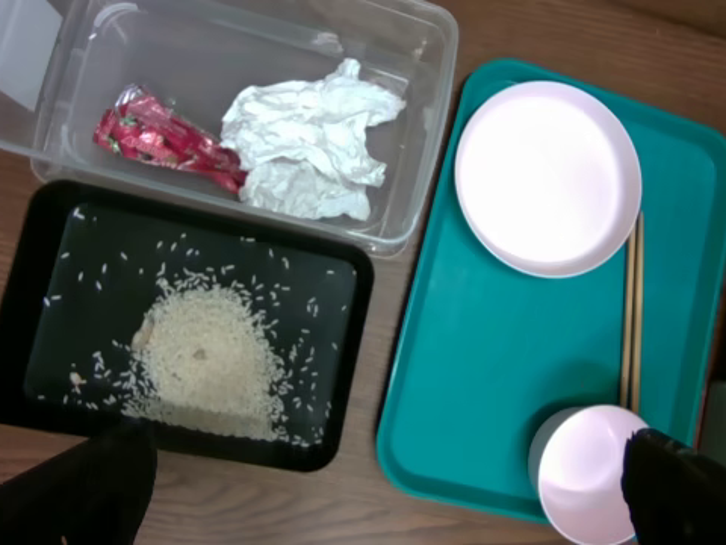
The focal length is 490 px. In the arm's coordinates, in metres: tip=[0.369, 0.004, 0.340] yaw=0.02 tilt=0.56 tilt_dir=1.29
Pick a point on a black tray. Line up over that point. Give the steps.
Black tray: at (89, 221)
Spot straight below the gripper: (317, 342)
Error right in the picture ≈ -0.191 m
Error up in the picture ≈ 0.100 m
Picture right, in the arm's axes = (cos(yaw), sin(yaw)) = (cos(0.02), sin(0.02)) = (1.000, 0.020)
Picture up, in the arm's axes = (-sin(yaw), cos(yaw)) = (-0.020, 1.000)
Move = error right · picture right + error up · picture up = -0.191 · (1.000, 0.020) + 0.100 · (-0.020, 1.000) = (-0.193, 0.096) m
Goal = tip + move = (0.369, 0.004) + (-0.193, 0.096) = (0.176, 0.100) m
Distance to move = √((-0.193)² + 0.096²) = 0.216 m
Lined up already (within 0.02 m)? 0.216 ≥ 0.02, so no
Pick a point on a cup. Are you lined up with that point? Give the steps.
Cup: at (577, 453)
Spot straight below the gripper: (317, 342)
Error right in the picture ≈ 0.241 m
Error up in the picture ≈ -0.103 m
Picture right, in the arm's axes = (cos(yaw), sin(yaw)) = (cos(0.02), sin(0.02)) = (1.000, 0.020)
Picture up, in the arm's axes = (-sin(yaw), cos(yaw)) = (-0.020, 1.000)
Move = error right · picture right + error up · picture up = 0.241 · (1.000, 0.020) + (-0.103) · (-0.020, 1.000) = (0.243, -0.098) m
Goal = tip + move = (0.369, 0.004) + (0.243, -0.098) = (0.612, -0.094) m
Distance to move = √(0.243² + (-0.098)²) = 0.262 m
Lined up (within 0.02 m)? 0.262 ≥ 0.02, so no
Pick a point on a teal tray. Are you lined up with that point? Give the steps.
Teal tray: at (508, 347)
Spot straight below the gripper: (317, 342)
Error right in the picture ≈ 0.179 m
Error up in the picture ≈ -0.006 m
Picture right, in the arm's axes = (cos(yaw), sin(yaw)) = (cos(0.02), sin(0.02)) = (1.000, 0.020)
Picture up, in the arm's axes = (-sin(yaw), cos(yaw)) = (-0.020, 1.000)
Move = error right · picture right + error up · picture up = 0.179 · (1.000, 0.020) + (-0.006) · (-0.020, 1.000) = (0.179, -0.002) m
Goal = tip + move = (0.369, 0.004) + (0.179, -0.002) = (0.548, 0.002) m
Distance to move = √(0.179² + (-0.002)²) = 0.179 m
Lined up (within 0.02 m)? 0.179 ≥ 0.02, so no
